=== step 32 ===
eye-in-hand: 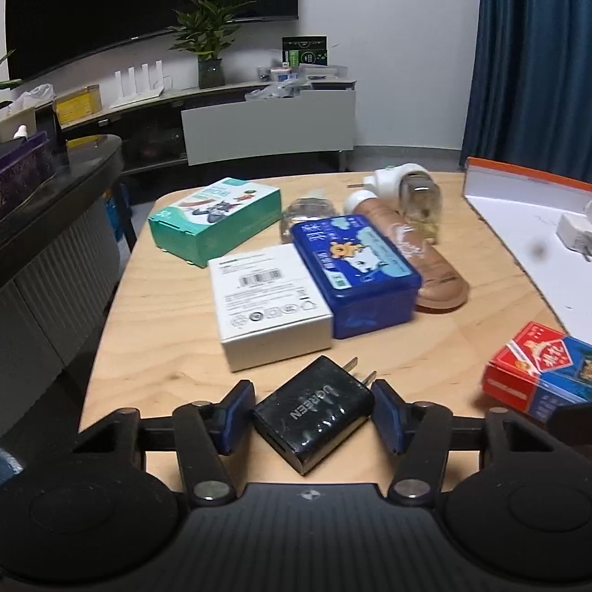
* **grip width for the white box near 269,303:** 6 cm
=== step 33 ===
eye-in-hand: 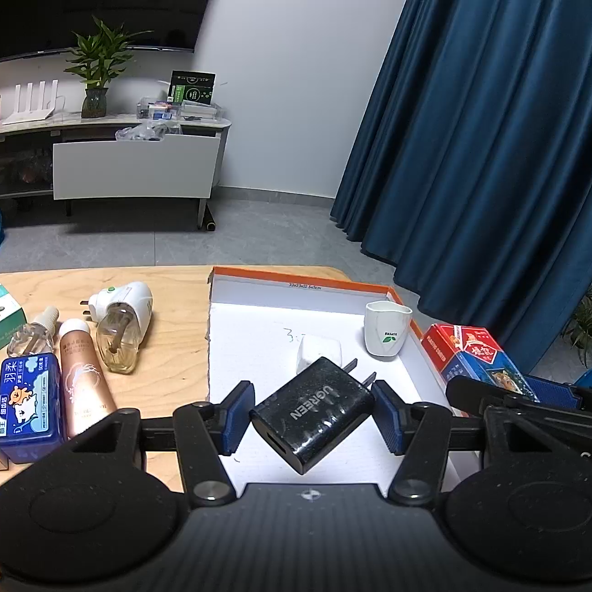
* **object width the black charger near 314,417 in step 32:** 5 cm
